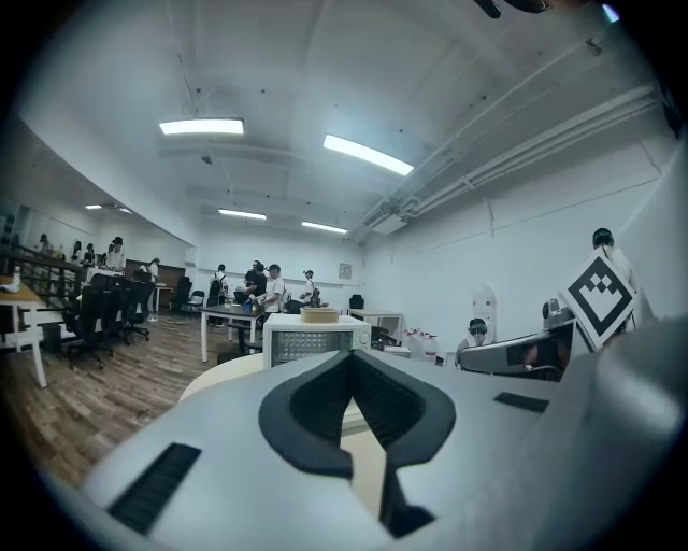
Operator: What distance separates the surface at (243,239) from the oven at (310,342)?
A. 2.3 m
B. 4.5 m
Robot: B
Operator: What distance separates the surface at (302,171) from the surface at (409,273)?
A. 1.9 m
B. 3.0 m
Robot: B
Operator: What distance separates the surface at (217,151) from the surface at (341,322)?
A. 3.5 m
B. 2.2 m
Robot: A
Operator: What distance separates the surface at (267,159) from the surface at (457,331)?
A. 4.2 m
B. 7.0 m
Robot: A
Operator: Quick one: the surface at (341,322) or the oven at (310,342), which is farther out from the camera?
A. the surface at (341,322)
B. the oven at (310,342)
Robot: B
